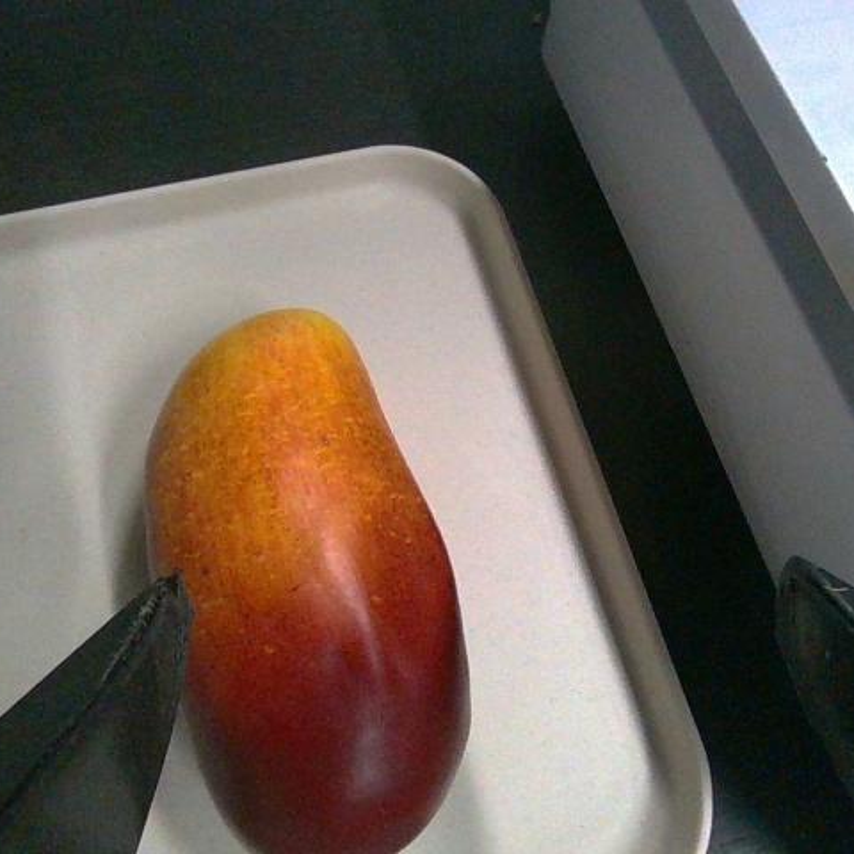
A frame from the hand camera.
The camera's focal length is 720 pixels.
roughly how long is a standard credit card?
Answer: a standard credit card is about 8.6 cm long.
how far the point at pixel [755, 305] from gripper fingers
(in centimetres)
Answer: approximately 9.9 cm
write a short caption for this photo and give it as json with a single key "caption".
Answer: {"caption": "a red and orange mango on a pale tray, seen from between gripper fingers"}
Estimate the left/right move needed to align the gripper with the dark red mango at pixel [301, 572]. (in centimetres)
Answer: left by 2.9 cm
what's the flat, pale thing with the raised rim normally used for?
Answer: holding or serving food
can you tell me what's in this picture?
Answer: a shiny mango-like fruit, yellow-orange at one end and deep red at the other, sits on an off-white tray between dark gripper fingertips, with a grey-white box-like edge off to the right.
